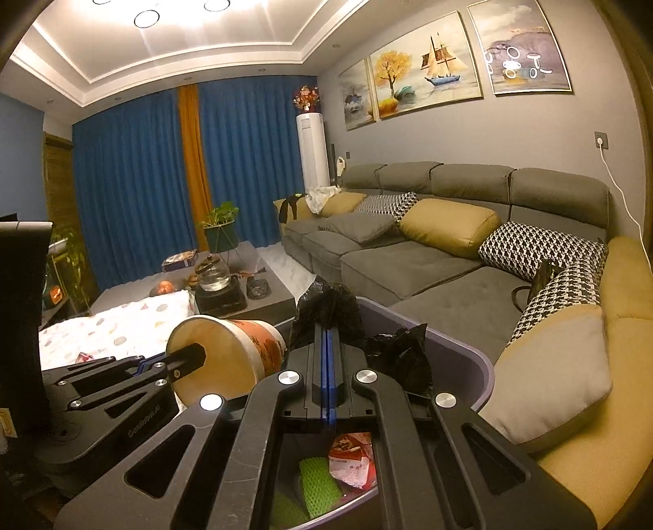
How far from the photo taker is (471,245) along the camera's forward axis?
112.1 centimetres

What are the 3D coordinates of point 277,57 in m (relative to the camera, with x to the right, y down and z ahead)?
(-0.583, -2.584, 2.267)

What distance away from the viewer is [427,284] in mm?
1016

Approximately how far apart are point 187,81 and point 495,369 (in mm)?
3664

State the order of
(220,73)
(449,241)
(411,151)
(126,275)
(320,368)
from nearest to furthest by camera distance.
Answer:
(320,368) < (449,241) < (411,151) < (220,73) < (126,275)

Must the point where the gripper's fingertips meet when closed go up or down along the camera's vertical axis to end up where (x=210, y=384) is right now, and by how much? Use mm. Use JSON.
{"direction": "down", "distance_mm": 36}

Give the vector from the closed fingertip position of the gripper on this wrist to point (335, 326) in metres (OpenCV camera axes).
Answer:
(0.004, -0.009, -0.016)

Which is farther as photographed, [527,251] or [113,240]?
[113,240]

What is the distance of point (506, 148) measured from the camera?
1162mm

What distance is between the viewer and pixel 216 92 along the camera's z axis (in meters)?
2.45

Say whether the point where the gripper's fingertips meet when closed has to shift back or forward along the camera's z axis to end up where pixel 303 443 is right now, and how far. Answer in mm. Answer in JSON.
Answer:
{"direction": "forward", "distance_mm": 160}

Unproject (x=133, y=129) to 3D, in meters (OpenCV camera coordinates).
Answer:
(-2.395, -1.716, 2.115)

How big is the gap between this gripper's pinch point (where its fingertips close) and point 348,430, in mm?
64

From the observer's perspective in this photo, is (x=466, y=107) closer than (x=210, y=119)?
Yes

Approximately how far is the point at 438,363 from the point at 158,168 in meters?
3.37

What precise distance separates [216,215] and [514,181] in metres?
1.70

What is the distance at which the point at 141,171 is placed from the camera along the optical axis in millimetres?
2343

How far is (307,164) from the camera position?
3.07 metres

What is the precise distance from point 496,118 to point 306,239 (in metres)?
1.70

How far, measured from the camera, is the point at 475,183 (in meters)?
1.29

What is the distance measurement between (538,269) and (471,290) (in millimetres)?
295

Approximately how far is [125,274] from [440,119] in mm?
3846

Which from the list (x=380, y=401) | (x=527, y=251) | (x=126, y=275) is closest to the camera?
(x=380, y=401)

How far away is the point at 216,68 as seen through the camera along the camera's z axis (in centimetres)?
206.1

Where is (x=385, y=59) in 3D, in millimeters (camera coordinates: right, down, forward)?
(571, -1971, 1744)

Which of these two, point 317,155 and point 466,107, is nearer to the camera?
point 466,107

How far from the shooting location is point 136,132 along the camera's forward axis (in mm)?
2147
